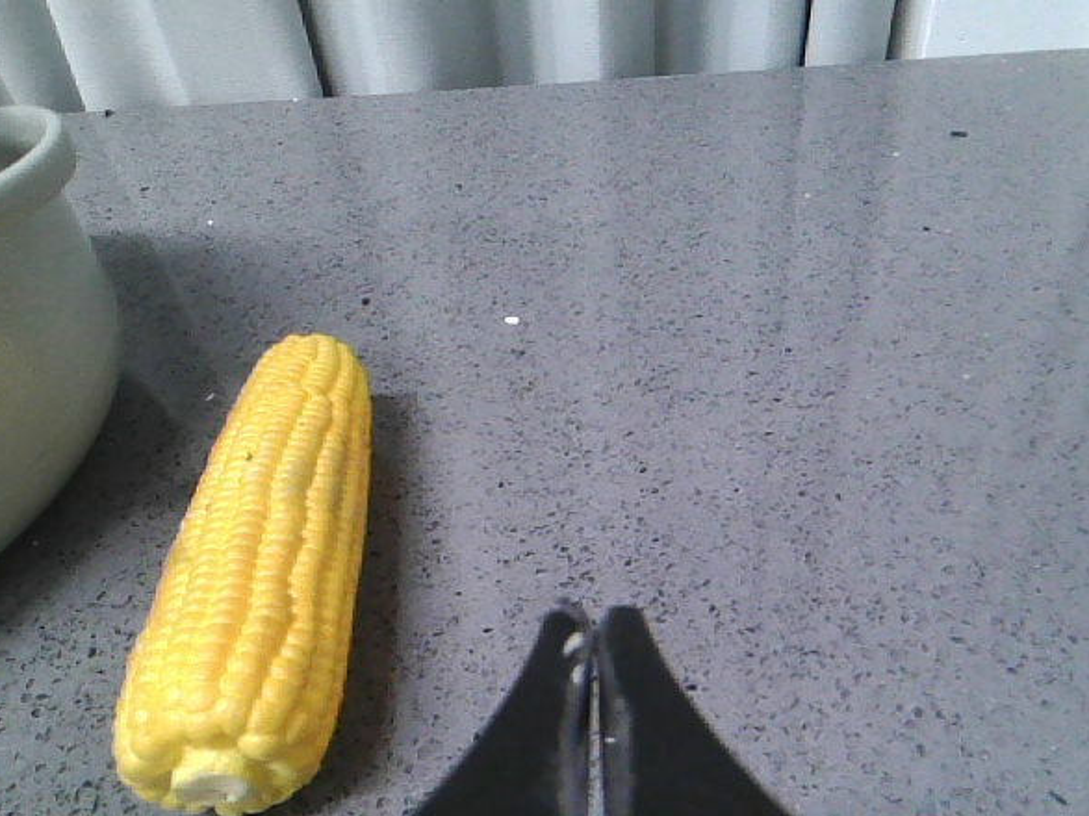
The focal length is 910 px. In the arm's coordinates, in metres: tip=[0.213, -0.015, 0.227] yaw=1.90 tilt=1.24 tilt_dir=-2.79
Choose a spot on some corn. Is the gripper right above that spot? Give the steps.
Corn: at (253, 575)
Where the gripper would land: below the image
Gap right in the image ≈ -0.087 m
Gap up in the image ≈ 0.079 m
Image right, in the arm's axes = (cos(yaw), sin(yaw)) = (cos(1.90), sin(1.90)) = (-0.323, 0.946)
Image up, in the arm's axes = (-sin(yaw), cos(yaw)) = (-0.946, -0.323)
Move = gap right · image right + gap up · image up = -0.087 · (-0.323, 0.946) + 0.079 · (-0.946, -0.323) = (-0.047, -0.108) m
Target = tip + move = (0.213, -0.015) + (-0.047, -0.108) = (0.166, -0.123) m
Length of the move = √((-0.047)² + (-0.108)²) = 0.118 m
Lined up (within 0.02 m)? 0.118 ≥ 0.02, so no
